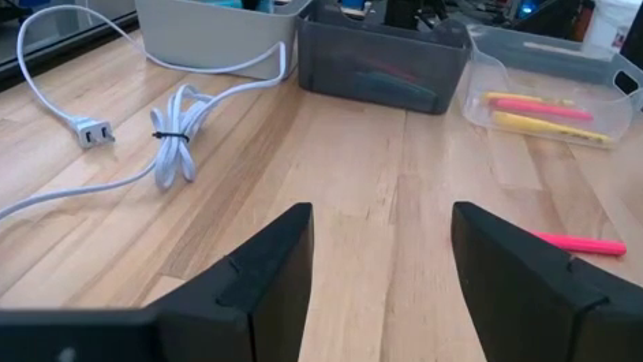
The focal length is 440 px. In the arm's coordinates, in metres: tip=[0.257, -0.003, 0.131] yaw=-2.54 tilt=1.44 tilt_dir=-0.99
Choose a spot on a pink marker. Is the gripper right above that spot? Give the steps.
Pink marker: at (593, 246)
Where the gripper would land: below the picture
Offset right in the picture ~ 0.201 m
Offset up in the picture ~ 0.174 m
Picture right, in the arm's axes = (cos(yaw), sin(yaw)) = (cos(-2.54), sin(-2.54)) = (-0.824, -0.566)
Picture up, in the arm's axes = (-sin(yaw), cos(yaw)) = (0.566, -0.824)
Move = offset right * picture right + offset up * picture up = 0.201 * (-0.824, -0.566) + 0.174 * (0.566, -0.824) = (-0.067, -0.257) m
Goal = tip + move = (0.257, -0.003) + (-0.067, -0.257) = (0.190, -0.260) m
Length of the move = sqrt((-0.067)**2 + (-0.257)**2) = 0.266 m
Lined up (within 0.02 m)? 0.266 >= 0.02, so no
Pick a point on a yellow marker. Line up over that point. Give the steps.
Yellow marker: at (516, 122)
Where the gripper would land: below the picture
Offset right in the picture ~ 0.204 m
Offset up in the picture ~ 0.373 m
Picture right, in the arm's axes = (cos(yaw), sin(yaw)) = (cos(-2.54), sin(-2.54)) = (-0.824, -0.566)
Picture up, in the arm's axes = (-sin(yaw), cos(yaw)) = (0.566, -0.824)
Move = offset right * picture right + offset up * picture up = 0.204 * (-0.824, -0.566) + 0.373 * (0.566, -0.824) = (0.043, -0.423) m
Goal = tip + move = (0.257, -0.003) + (0.043, -0.423) = (0.300, -0.426) m
Length of the move = sqrt(0.043**2 + (-0.423)**2) = 0.425 m
Lined up to begin with (within 0.02 m)? 0.425 >= 0.02, so no
